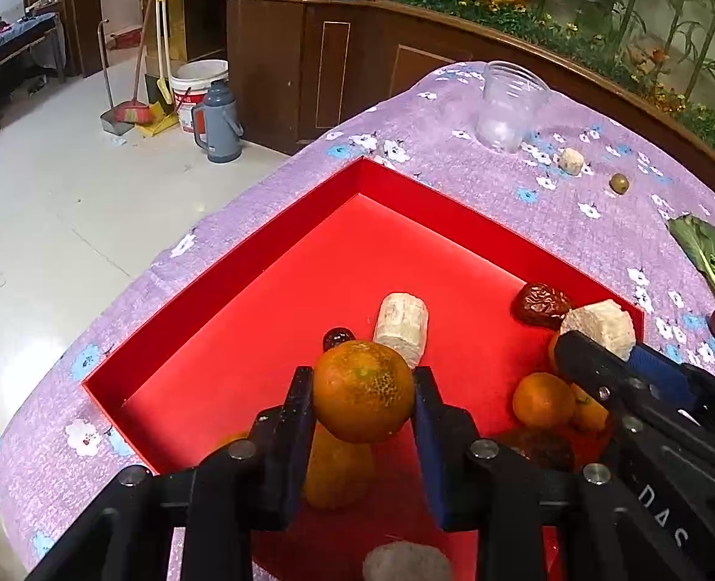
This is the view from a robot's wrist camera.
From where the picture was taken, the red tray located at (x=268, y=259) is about 0.224 meters away.
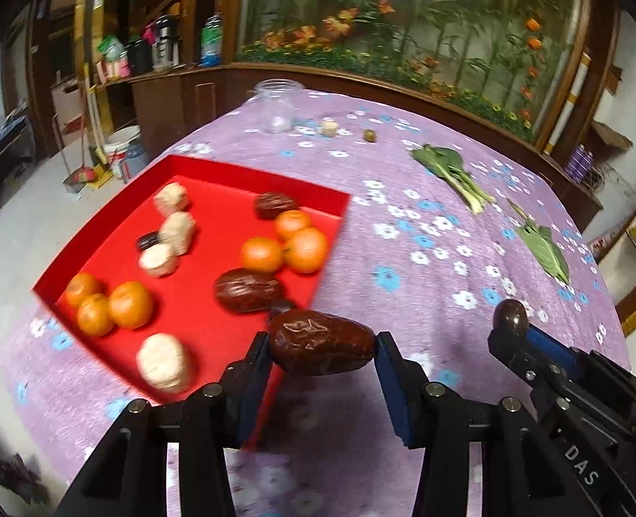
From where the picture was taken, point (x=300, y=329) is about 0.104 meters away.
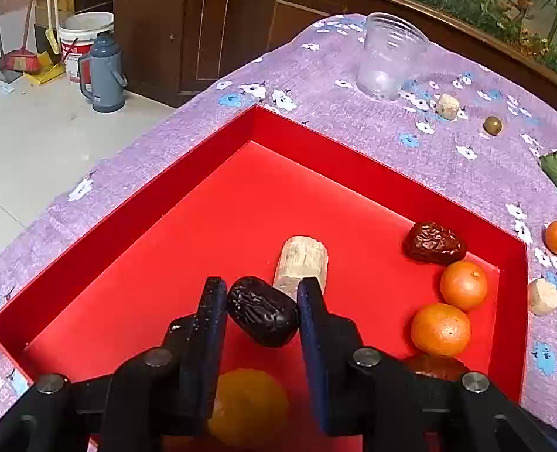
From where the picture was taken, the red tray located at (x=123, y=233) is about 0.186 meters away.
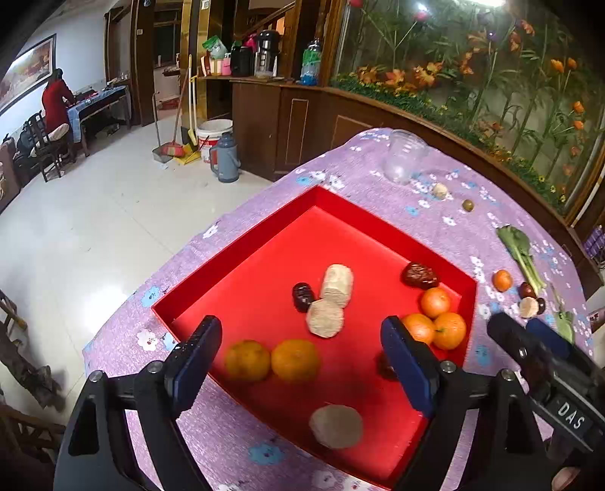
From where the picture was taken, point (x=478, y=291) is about 0.249 meters away.
